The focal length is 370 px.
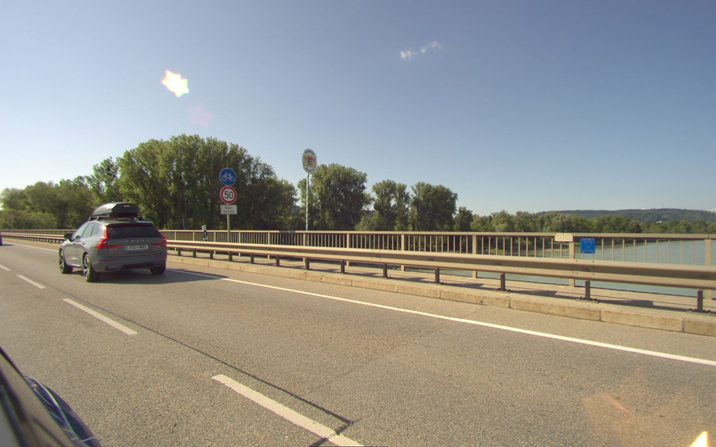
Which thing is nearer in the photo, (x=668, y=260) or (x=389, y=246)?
(x=668, y=260)

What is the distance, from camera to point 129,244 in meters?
9.59

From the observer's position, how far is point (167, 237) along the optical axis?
10325 mm

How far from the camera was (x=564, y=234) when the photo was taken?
7034 millimetres

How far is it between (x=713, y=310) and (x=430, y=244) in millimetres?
5025

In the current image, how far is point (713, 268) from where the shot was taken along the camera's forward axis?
465 centimetres

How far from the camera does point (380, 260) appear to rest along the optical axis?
8089mm

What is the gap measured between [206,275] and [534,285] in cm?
825

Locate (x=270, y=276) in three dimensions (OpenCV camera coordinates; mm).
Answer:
(-2189, 1412, 9943)

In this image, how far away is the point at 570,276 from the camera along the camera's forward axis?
5.72 meters

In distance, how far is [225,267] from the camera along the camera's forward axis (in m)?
11.9

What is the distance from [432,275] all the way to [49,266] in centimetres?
1386

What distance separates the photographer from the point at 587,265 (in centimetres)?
559

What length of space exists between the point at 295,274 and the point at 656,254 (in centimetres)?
739

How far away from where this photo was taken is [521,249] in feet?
24.8

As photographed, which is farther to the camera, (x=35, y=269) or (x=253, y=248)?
(x=35, y=269)

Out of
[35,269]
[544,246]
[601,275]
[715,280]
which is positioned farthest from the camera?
[35,269]

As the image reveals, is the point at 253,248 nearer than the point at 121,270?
No

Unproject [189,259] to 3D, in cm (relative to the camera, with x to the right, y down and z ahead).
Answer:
(-593, 133, 1351)

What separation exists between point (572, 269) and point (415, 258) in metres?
2.78

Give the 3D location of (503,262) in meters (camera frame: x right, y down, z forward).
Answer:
(2.61, 0.67, 6.43)

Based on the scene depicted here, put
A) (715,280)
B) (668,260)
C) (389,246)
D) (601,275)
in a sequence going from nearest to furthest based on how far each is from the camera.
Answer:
(715,280)
(601,275)
(668,260)
(389,246)

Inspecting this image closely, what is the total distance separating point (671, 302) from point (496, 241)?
300 centimetres
